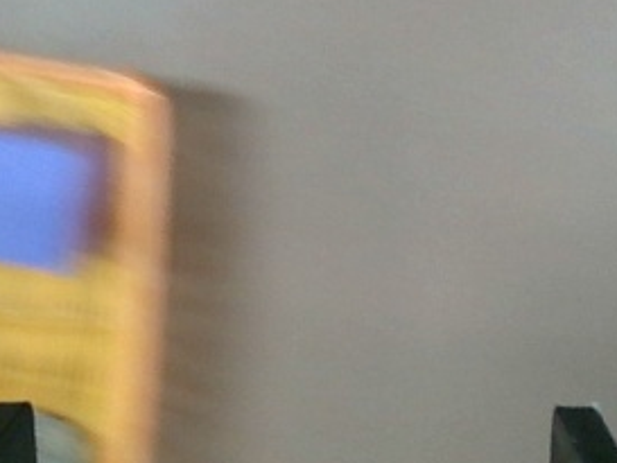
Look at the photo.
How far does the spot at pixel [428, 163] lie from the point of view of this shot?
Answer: The camera is 45.5 cm from the spot at pixel [428, 163].
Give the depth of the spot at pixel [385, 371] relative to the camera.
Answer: About 47.7 cm.
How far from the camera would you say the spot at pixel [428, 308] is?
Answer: Around 46.8 cm.
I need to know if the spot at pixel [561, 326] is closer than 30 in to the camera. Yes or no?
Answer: Yes.
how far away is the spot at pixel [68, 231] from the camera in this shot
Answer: The spot at pixel [68, 231] sits about 42.1 cm away.
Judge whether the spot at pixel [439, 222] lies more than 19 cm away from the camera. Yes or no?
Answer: Yes.
